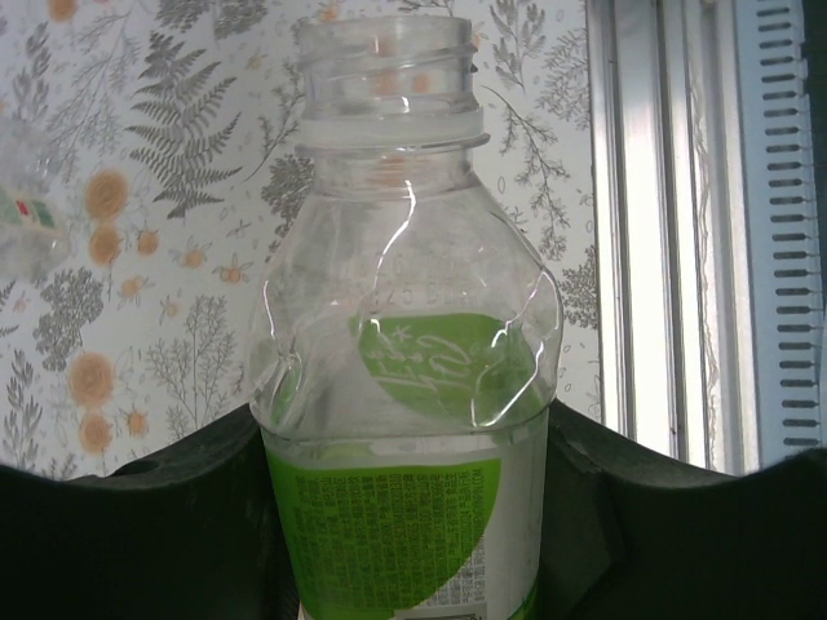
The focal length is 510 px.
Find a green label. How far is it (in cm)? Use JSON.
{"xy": [377, 536], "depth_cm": 8.2}
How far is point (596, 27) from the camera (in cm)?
33.7
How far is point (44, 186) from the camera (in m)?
0.416
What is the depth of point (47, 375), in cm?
40.2
